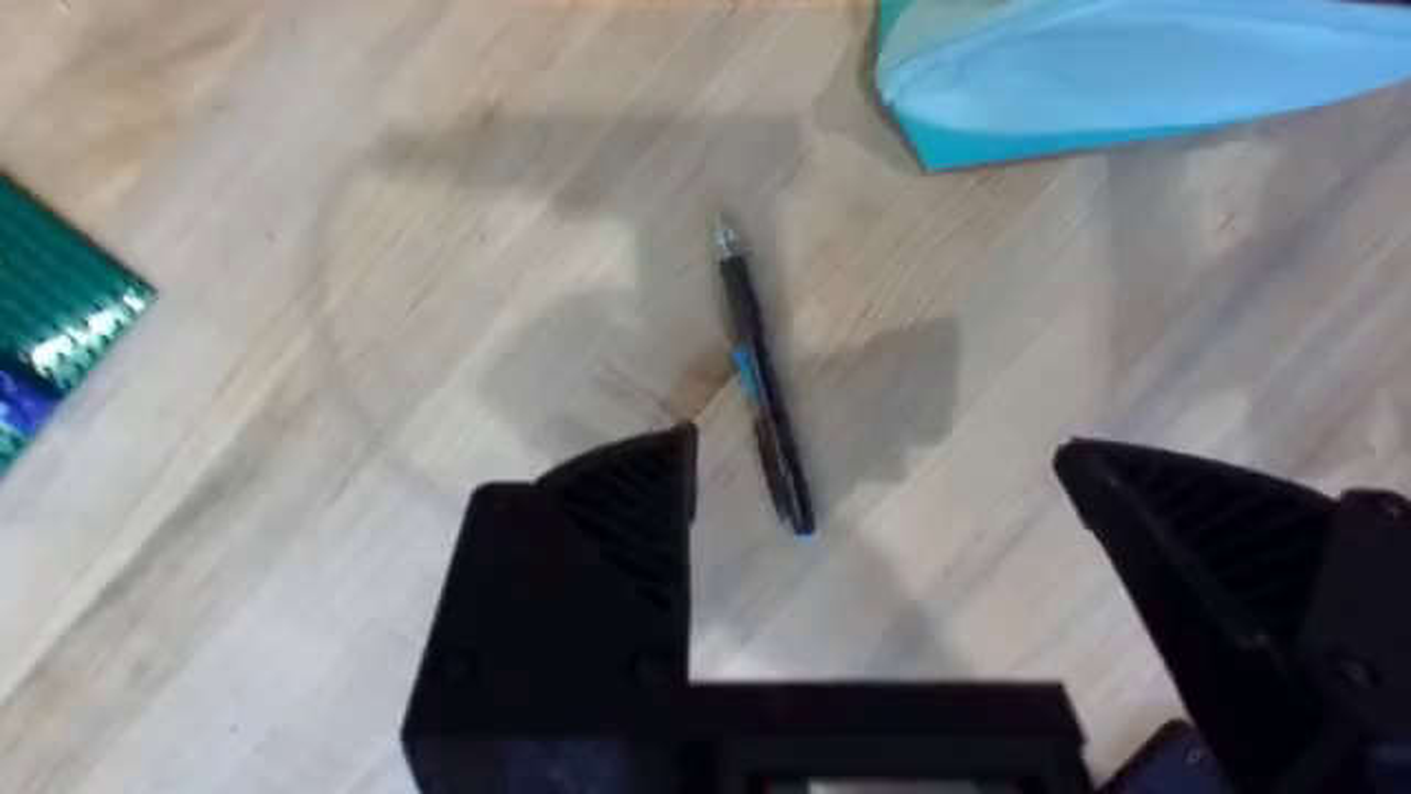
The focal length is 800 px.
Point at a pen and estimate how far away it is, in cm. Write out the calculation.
Location: (761, 398)
Edge pixels: (717, 224), (800, 535)
Apparent span = √((800 − 717)² + (535 − 224)²) = 322 px
Real span ≈ 13.9 cm
Distance from the camera = focal length × real span ÷ apparent span = 800 × 13.9 ÷ 322 = 34.5 cm
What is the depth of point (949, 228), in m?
0.35
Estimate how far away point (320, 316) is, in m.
0.33
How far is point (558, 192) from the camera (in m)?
0.33
